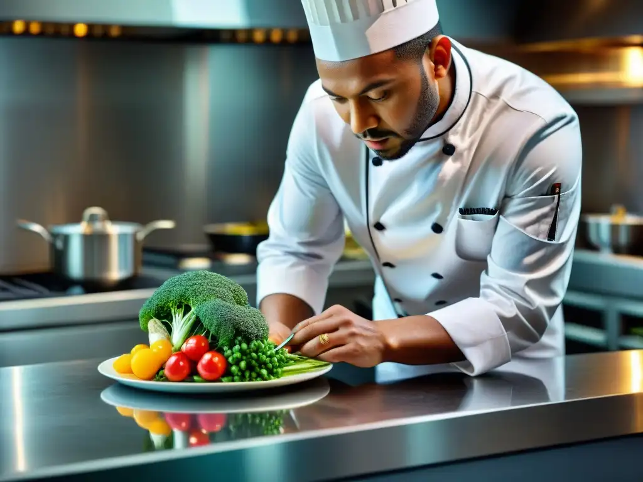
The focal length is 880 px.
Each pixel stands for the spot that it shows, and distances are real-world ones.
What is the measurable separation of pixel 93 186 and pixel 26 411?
249cm

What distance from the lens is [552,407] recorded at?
133cm

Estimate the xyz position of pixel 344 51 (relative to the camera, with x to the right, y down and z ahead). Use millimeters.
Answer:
(39, -326, 1510)

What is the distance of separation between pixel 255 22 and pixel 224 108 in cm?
65

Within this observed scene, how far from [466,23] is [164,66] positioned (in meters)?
1.31

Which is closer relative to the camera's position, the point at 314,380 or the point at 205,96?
the point at 314,380

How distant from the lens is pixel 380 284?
234cm

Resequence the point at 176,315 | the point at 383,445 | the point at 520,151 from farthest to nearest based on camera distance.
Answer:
the point at 520,151 → the point at 176,315 → the point at 383,445

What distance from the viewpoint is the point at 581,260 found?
3.60 metres

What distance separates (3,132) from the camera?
11.5 feet

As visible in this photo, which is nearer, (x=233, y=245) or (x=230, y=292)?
(x=230, y=292)

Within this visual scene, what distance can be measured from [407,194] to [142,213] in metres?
2.13

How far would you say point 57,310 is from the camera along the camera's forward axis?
9.37 feet

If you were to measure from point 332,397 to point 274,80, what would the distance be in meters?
2.78

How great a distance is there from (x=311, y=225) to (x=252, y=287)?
3.85ft

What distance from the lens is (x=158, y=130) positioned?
12.4 feet

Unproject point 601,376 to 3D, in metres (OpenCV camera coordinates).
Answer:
(0.49, 0.24, 1.54)

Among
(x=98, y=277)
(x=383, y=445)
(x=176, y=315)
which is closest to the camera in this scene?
(x=383, y=445)

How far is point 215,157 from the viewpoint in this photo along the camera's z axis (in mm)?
3893

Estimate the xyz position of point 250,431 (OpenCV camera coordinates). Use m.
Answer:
(-0.09, 0.25, 1.17)

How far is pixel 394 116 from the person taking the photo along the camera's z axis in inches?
60.8

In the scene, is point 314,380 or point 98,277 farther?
point 98,277

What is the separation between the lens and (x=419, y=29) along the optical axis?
5.19 feet
